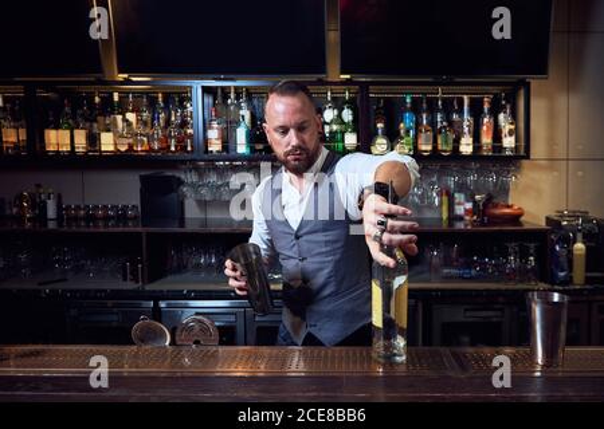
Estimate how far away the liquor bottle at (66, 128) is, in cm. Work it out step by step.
Opposite edges: (67, 98), (64, 152)
Actual span ≈ 32.5 cm
Span in pixels = √((67 − 64)² + (152 − 98)²) = 54 px
Focal length ≈ 590 px
Distance = focal length × actual span ÷ span in pixels = 590 × 32.5 ÷ 54 = 355.1 cm
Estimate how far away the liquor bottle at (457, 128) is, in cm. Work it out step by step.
Opposite edges: (455, 97), (457, 152)
Actual span ≈ 32.9 cm
Span in pixels = √((457 − 455)² + (152 − 97)²) = 55 px
Distance = focal length × actual span ÷ span in pixels = 590 × 32.9 ÷ 55 = 352.9 cm
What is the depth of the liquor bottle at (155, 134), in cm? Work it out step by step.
Opposite edges: (156, 110), (156, 152)
Actual span ≈ 25.5 cm
Span in pixels = 152 − 110 = 42 px
Distance = focal length × actual span ÷ span in pixels = 590 × 25.5 ÷ 42 = 358.2 cm
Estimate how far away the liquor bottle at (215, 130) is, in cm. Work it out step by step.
Opposite edges: (214, 107), (214, 153)
Actual span ≈ 27.0 cm
Span in pixels = 153 − 107 = 46 px
Distance = focal length × actual span ÷ span in pixels = 590 × 27.0 ÷ 46 = 346.3 cm
